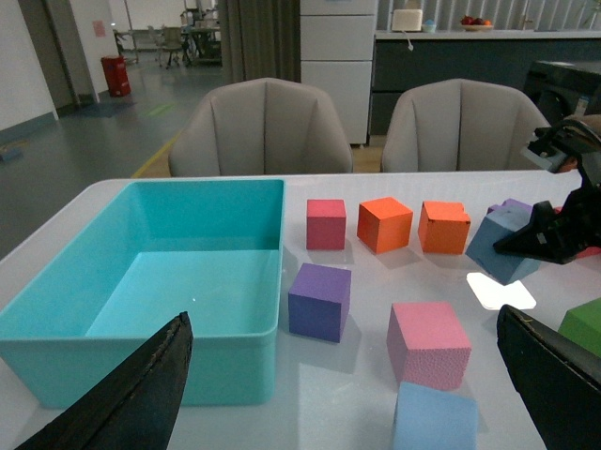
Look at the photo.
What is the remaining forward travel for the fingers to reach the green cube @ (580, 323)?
18.9 cm
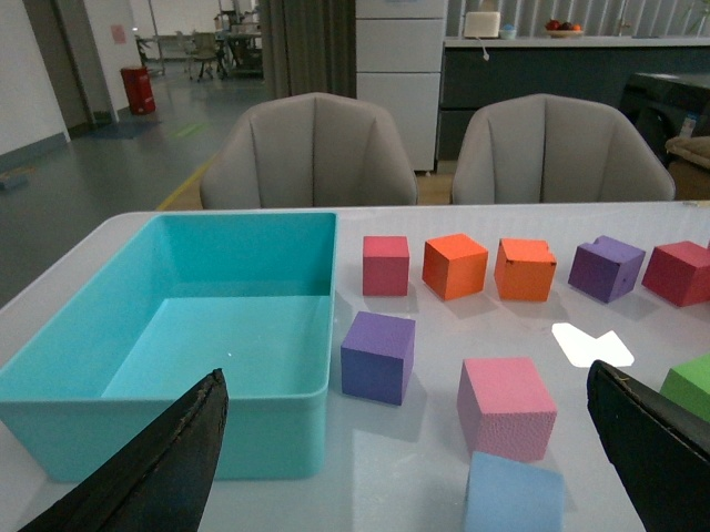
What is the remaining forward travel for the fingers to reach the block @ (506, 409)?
16.0 cm
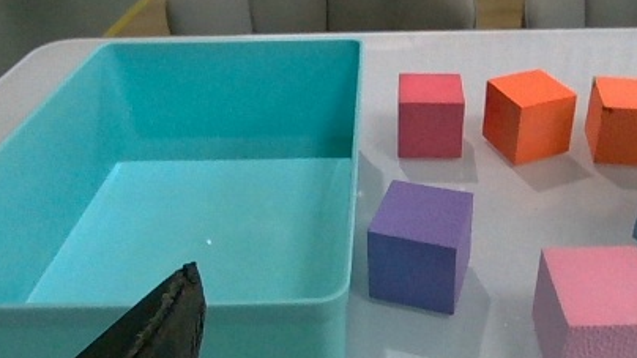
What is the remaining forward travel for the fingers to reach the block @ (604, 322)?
15.8 cm
